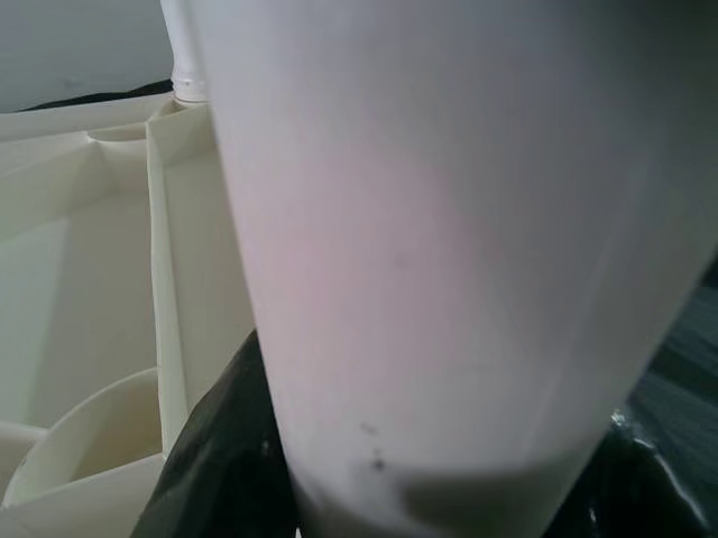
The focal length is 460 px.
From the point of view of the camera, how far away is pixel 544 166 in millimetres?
44

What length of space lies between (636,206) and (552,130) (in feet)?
0.041

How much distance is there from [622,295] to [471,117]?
0.027 metres

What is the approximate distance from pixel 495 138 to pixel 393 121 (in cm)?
1.0

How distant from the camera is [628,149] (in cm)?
4.3

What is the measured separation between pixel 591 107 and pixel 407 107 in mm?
17

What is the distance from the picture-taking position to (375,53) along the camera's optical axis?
1.73 inches

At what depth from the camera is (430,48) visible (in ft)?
0.138

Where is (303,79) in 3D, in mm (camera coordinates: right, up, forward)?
(-6, 19, 47)

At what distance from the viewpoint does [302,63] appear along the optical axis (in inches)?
1.83

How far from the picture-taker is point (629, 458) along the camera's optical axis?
0.197ft

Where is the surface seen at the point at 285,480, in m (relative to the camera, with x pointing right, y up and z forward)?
(-0.010, -0.029, 0.061)

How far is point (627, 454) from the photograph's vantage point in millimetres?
60

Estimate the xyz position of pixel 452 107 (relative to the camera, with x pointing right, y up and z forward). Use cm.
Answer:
(0.9, 1.5, 4.4)

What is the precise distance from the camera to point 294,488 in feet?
0.202

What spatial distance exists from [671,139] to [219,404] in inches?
2.35

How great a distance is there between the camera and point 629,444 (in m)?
0.060
